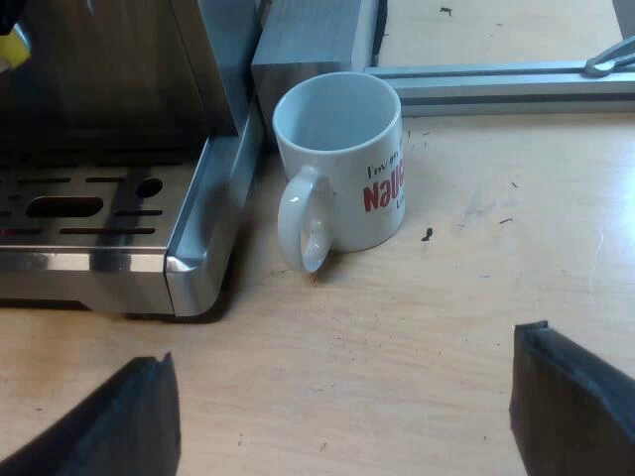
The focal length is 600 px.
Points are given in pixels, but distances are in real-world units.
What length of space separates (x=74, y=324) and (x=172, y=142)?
0.476 feet

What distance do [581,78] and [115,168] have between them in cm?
35.5

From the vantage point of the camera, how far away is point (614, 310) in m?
0.37

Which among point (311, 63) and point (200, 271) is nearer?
point (200, 271)

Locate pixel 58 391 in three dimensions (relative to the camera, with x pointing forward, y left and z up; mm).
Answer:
(388, 170, -90)

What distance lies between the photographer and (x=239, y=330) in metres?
0.40

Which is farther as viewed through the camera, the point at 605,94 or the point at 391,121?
the point at 605,94

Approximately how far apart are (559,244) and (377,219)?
0.402ft

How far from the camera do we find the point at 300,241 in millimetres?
365

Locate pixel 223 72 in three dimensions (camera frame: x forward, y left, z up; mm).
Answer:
(418, 71, 121)

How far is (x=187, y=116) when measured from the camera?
0.44m

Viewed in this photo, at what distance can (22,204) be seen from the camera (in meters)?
0.42

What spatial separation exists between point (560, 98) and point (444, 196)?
13.1 cm

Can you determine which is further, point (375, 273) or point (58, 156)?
point (58, 156)

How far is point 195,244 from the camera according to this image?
14.99 inches

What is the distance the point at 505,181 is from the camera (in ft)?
1.48

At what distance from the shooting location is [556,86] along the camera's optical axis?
47.2 cm

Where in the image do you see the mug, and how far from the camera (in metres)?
(342, 168), 0.364 metres
